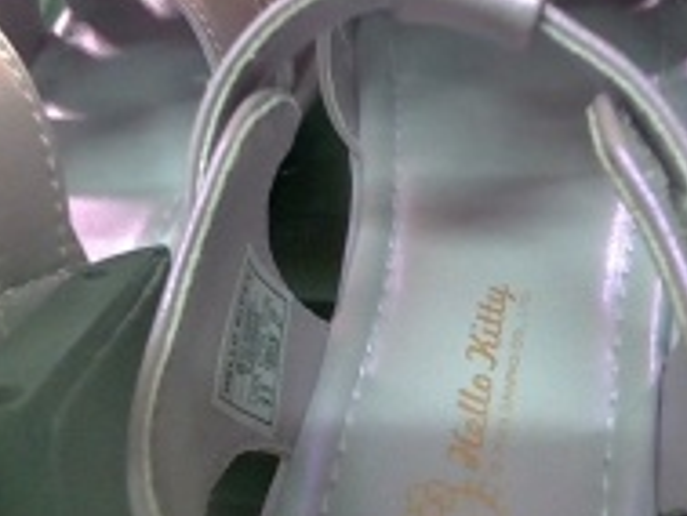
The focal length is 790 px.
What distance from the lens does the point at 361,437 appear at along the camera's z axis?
0.321 ft

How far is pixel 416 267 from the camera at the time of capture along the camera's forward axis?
0.408 ft

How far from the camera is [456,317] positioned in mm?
118

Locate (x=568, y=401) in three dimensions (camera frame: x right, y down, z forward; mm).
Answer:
(31, 20, 108)

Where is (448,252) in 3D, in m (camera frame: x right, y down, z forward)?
(0.017, -0.001, 0.125)

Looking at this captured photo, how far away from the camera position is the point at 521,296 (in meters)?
0.118

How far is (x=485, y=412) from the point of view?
4.27 inches

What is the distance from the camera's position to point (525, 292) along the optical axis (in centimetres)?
11.8

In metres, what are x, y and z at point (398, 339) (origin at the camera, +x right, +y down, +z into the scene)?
(0.008, 0.012, 0.115)

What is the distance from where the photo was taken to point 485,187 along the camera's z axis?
5.04 inches

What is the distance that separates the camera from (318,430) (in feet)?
0.314

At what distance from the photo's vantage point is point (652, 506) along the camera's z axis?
87mm
